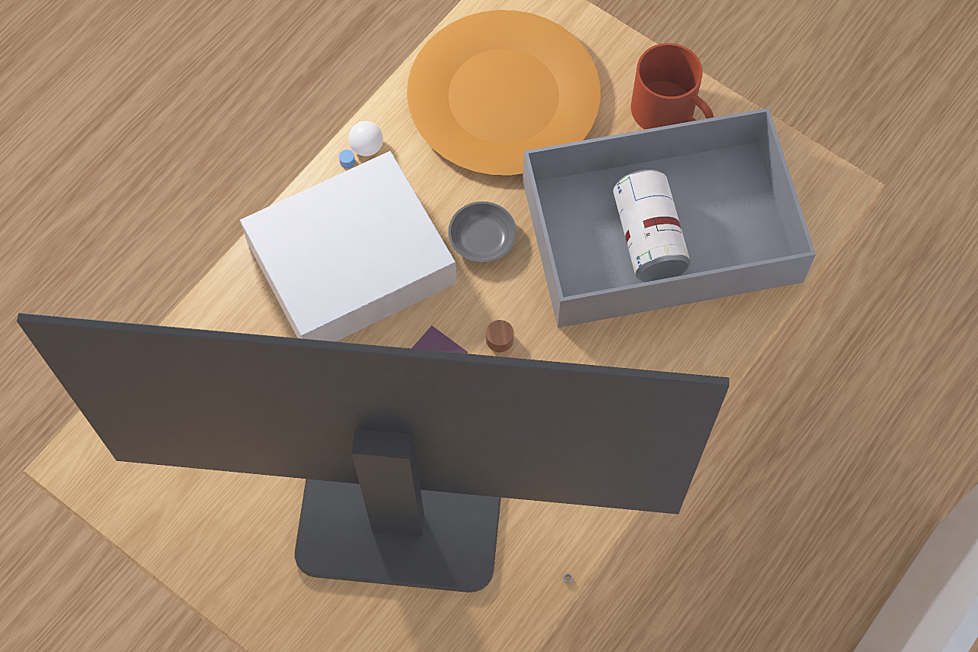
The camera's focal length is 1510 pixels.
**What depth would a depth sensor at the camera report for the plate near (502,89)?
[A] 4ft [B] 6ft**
B

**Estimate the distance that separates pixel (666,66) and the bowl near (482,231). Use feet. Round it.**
1ft.

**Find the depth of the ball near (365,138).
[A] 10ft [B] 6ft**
B

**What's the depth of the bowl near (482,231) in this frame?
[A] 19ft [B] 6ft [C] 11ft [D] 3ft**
B

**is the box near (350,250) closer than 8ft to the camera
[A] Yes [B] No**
A

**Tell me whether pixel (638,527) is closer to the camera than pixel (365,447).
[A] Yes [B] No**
B

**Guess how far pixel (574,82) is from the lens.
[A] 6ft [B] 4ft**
A

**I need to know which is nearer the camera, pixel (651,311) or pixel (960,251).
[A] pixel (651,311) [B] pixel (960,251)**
A

